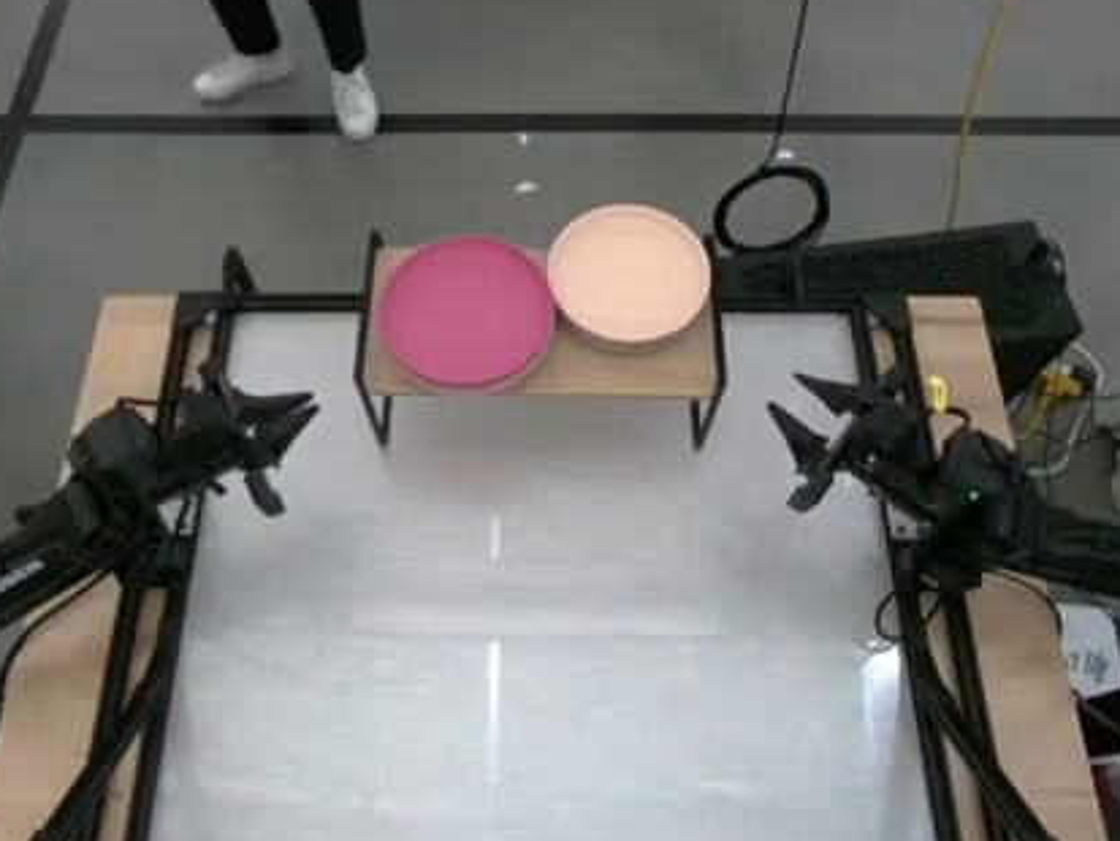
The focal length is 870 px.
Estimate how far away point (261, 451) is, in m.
0.883
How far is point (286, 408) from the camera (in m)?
0.929
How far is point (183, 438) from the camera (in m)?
0.883
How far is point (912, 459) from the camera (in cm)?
85.5
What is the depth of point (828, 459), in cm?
88.2
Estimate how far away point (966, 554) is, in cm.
89.0
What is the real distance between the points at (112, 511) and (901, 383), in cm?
79.6
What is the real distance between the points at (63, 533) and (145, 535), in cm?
8.2
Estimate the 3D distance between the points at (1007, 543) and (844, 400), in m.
0.205
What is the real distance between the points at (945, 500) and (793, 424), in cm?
15.8
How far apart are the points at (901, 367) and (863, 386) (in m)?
0.045
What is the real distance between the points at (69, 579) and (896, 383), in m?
0.886
